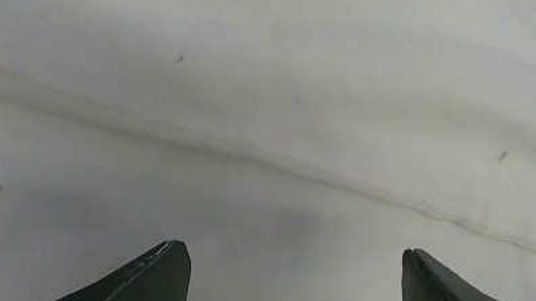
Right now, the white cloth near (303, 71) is 7.0 centimetres from the gripper tips.
